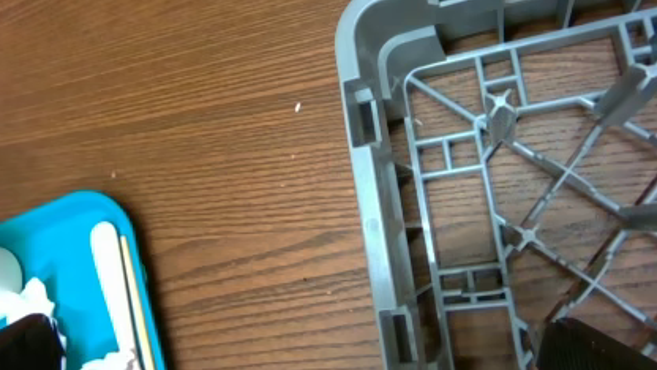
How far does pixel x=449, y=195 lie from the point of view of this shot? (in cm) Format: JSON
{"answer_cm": 29.5}
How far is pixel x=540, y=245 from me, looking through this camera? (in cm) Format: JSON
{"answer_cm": 27.5}
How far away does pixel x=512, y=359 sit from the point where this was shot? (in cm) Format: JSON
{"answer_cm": 27.9}
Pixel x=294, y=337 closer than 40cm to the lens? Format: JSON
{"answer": true}
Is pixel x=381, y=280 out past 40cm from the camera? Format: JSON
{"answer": false}
